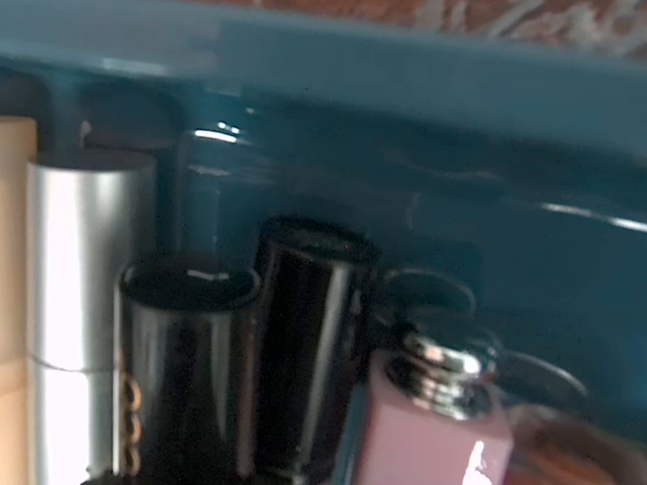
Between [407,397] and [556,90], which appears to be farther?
[407,397]

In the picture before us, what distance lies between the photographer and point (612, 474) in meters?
0.109

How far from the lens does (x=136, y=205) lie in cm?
10.0

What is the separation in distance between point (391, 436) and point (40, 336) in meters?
0.060

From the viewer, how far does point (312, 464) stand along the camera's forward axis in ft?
0.352

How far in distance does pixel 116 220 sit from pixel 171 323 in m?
0.031

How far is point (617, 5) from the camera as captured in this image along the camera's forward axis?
10.7 cm

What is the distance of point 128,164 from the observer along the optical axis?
0.098 meters

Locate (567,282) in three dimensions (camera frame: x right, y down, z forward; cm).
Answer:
(3.8, 0.5, 11.4)

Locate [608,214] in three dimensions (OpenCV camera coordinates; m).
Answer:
(0.043, -0.005, 0.110)

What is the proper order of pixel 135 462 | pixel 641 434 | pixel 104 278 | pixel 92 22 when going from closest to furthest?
pixel 92 22 < pixel 135 462 < pixel 104 278 < pixel 641 434

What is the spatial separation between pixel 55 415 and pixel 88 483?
2.2cm

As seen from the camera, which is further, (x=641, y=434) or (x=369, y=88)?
(x=641, y=434)

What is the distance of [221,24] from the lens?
0.146 feet

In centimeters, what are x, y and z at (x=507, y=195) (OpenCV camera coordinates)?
(2.9, -0.8, 11.0)

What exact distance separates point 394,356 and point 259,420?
24 mm

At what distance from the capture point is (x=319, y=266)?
9.9cm

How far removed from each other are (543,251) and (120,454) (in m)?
0.074

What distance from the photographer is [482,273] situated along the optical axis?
114mm

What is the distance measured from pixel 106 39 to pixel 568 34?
0.282 feet

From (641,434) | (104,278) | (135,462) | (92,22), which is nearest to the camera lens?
(92,22)

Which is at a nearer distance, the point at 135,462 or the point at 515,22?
the point at 135,462

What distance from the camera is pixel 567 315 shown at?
0.116 m
